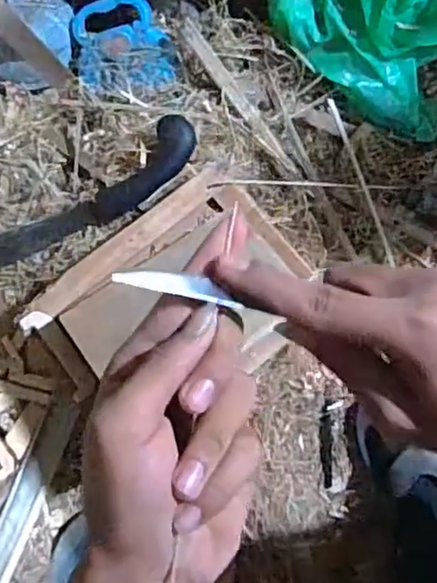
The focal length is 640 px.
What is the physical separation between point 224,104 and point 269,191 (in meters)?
0.12

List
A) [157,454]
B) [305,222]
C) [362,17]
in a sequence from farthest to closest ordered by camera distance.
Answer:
[305,222] > [362,17] > [157,454]

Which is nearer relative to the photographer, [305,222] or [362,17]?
[362,17]

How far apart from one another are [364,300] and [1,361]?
60.5 centimetres

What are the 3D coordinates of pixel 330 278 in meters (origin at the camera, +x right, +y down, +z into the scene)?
(0.054, -0.008, 0.304)

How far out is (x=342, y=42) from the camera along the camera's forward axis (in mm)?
735

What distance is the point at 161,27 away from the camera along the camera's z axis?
0.78 metres

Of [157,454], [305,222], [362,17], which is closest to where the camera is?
[157,454]

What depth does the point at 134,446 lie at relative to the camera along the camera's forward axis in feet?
0.82

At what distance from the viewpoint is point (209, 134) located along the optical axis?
76.6 centimetres

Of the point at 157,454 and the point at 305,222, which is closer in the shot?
the point at 157,454

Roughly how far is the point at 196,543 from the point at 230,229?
0.422 ft

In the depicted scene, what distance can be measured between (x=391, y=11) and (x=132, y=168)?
1.136ft

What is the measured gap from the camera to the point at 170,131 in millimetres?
710

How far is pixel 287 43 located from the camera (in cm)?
73.6

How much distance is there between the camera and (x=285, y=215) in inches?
30.92

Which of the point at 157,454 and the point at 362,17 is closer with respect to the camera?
the point at 157,454

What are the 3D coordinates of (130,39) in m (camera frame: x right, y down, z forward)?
(-0.109, -0.317, 0.770)

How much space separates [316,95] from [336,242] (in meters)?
0.19

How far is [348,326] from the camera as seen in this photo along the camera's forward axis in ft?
0.87

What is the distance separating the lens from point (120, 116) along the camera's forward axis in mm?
752

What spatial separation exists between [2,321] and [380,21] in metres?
0.56

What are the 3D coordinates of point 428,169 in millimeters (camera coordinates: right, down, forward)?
(266, -157, 788)
